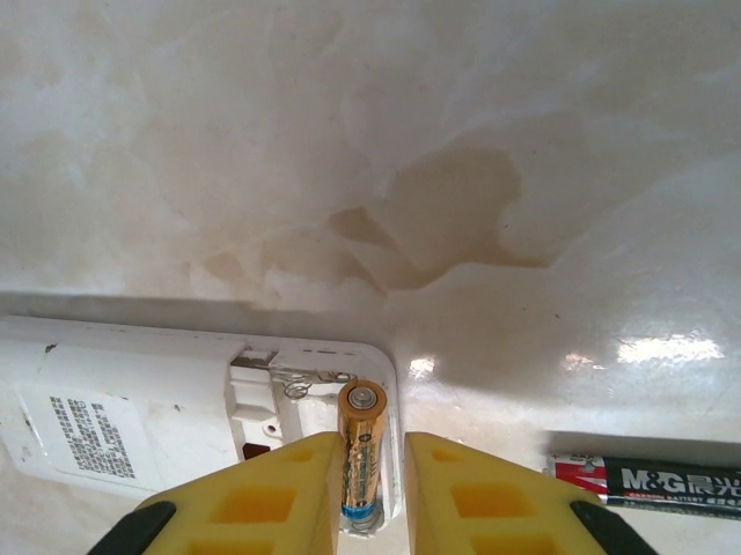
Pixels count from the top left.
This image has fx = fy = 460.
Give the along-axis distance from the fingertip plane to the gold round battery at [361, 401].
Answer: 0.6 cm.
